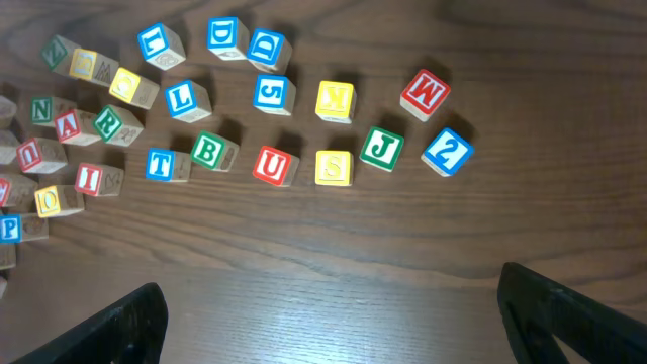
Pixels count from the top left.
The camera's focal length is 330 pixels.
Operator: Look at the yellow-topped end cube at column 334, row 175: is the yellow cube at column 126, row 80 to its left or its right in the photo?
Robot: left
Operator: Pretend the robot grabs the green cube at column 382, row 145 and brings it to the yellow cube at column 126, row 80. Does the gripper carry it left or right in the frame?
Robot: left
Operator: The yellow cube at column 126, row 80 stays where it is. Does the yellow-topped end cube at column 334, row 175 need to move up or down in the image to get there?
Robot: up
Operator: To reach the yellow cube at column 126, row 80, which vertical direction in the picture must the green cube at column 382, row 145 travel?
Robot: up
